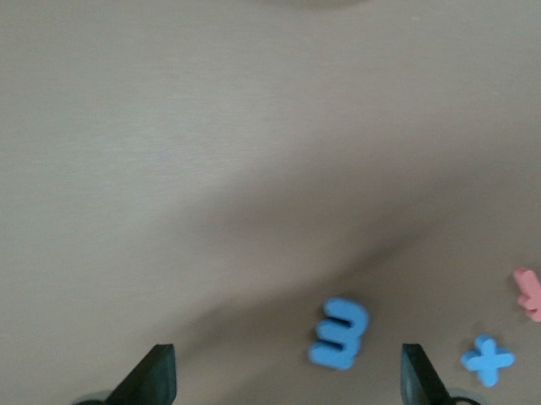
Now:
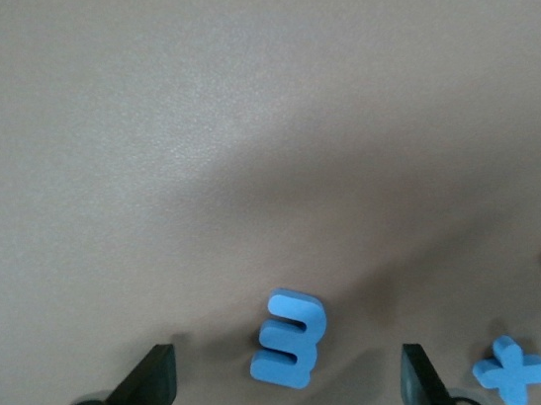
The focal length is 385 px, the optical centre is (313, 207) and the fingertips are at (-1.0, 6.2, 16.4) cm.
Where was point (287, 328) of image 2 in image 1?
[338, 325]
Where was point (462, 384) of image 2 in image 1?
[454, 370]
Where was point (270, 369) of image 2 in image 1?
[324, 356]
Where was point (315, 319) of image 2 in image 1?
[358, 319]
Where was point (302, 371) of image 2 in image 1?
[347, 356]
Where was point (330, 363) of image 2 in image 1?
[365, 351]
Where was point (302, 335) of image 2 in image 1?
[348, 330]
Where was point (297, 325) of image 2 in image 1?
[345, 323]
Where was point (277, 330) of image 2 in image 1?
[331, 326]
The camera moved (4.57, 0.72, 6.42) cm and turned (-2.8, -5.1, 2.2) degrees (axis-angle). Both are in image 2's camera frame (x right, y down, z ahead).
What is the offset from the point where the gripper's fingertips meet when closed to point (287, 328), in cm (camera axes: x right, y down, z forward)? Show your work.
Same point in image 1: (338, 325)
Lens distortion: small
Without the rotation = (338, 325) rotated by (2.8, 5.1, -2.2) degrees = (376, 304)
Shift in x = 376 - 287 = 89 px
Pixels from centre = 376 - 313 = 63 px
Depth = (focal length * move right - pixels from centre * move ahead) / shift = (385 * 4.57 - 63 * 6.42) / 89 = (1759.45 - 404.46) / 89 = 1354.99 / 89 = 15.2 cm
Right of the camera = (x - centre x) * depth / focal length = (287 - 313) * 15.2 / 385 = -1.0 cm
Down from the camera = (y - centre y) * depth / focal length = (328 - 207) * 15.2 / 385 = 4.8 cm
Offset = (right, down, depth) - fingertips = (-1.0, 4.8, 15.2) - (-1.0, 6.2, 16.4) = (0.0, -1.4, -1.2) cm
If I closed now, would that point be between the fingertips? maybe
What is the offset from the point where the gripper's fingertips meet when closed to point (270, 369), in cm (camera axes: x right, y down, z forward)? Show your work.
Same point in image 1: (324, 356)
Lens distortion: small
Without the rotation = (324, 356) rotated by (2.8, 5.1, -2.2) degrees = (363, 335)
Shift in x = 363 - 270 = 93 px
Pixels from centre = 363 - 313 = 50 px
Depth = (focal length * move right - pixels from centre * move ahead) / shift = (385 * 4.57 - 50 * 6.42) / 93 = (1759.45 - 321) / 93 = 1438.45 / 93 = 15.5 cm
Right of the camera = (x - centre x) * depth / focal length = (270 - 313) * 15.5 / 385 = -1.7 cm
Down from the camera = (y - centre y) * depth / focal length = (369 - 207) * 15.5 / 385 = 6.5 cm
Offset = (right, down, depth) - fingertips = (-1.7, 6.5, 15.5) - (-1.0, 6.2, 16.4) = (-0.7, 0.3, -0.9) cm
If I closed now, would that point be between the fingertips? yes
